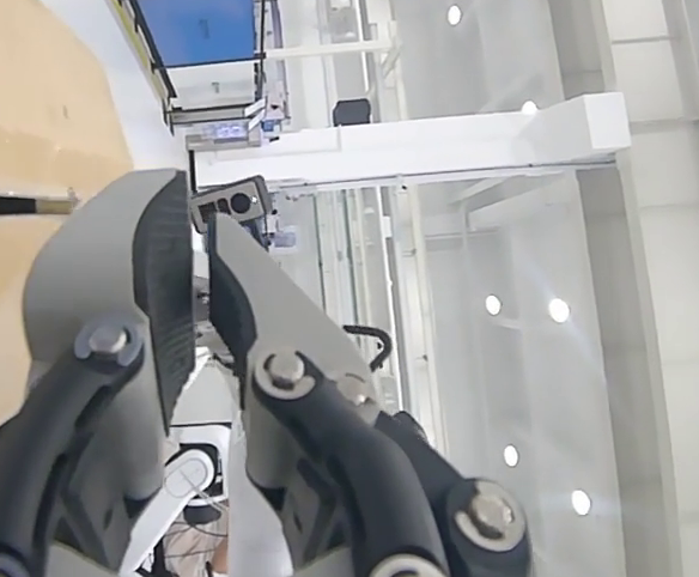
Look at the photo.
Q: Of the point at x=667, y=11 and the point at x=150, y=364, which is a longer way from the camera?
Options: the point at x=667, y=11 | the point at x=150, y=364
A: the point at x=667, y=11
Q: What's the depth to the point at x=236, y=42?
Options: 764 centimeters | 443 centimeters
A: 443 centimeters
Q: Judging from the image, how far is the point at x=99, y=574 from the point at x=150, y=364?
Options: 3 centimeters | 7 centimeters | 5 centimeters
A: 3 centimeters
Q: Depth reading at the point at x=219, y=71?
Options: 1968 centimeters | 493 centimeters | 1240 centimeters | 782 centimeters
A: 493 centimeters
